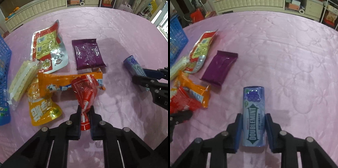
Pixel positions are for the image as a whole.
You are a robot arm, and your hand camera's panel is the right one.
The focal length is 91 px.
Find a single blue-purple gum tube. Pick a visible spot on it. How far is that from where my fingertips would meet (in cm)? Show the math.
Where the fingertips would meet: at (254, 117), depth ≈ 12.9 cm
Single blue-purple gum tube: at (254, 118), depth ≈ 10.6 cm
Ahead = object depth - fingertip depth = 10.6 - 12.9 = -2.3 cm
Right of the fingertips ≈ 0.0 cm
Down from the fingertips ≈ -0.6 cm
Distance = √(ahead² + right² + down²) = √((-2.3)² + 0.0² + (-0.6)²) = 2.4 cm
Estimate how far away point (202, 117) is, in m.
0.133
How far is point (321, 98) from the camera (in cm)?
12.1
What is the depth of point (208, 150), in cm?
6.0
